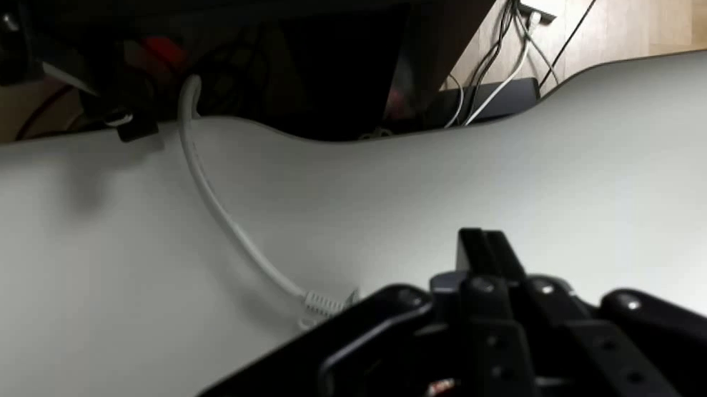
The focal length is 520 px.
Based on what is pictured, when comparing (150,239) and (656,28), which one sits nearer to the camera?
(150,239)

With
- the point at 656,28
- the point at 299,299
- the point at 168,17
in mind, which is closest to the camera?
the point at 168,17

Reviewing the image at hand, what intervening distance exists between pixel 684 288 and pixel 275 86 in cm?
93.7

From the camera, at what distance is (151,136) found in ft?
1.168

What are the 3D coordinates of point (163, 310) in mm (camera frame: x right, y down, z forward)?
(-124, 73, 351)

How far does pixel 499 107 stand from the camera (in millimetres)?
1104

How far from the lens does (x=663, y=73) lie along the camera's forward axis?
14.08 inches

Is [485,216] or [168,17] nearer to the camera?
[168,17]

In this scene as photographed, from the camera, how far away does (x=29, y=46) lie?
230 millimetres

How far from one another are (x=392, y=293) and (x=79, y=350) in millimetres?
305

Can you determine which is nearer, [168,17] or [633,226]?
[168,17]

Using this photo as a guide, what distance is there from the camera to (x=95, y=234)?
354 millimetres

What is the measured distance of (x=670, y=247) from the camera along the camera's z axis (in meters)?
0.353

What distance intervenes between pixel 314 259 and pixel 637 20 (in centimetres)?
116.8

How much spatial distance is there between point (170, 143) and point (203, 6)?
129mm

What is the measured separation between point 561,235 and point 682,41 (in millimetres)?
1103

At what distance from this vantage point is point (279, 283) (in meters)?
0.344

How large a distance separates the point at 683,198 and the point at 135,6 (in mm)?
358

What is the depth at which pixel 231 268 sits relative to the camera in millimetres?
352

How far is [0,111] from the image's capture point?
1113 millimetres

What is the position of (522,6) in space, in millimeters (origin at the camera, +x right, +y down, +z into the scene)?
(389, -442, 1184)

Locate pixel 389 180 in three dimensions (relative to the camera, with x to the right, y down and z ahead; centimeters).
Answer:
(2.4, -1.2, 35.4)

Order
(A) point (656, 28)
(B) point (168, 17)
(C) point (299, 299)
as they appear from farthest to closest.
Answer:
1. (A) point (656, 28)
2. (C) point (299, 299)
3. (B) point (168, 17)
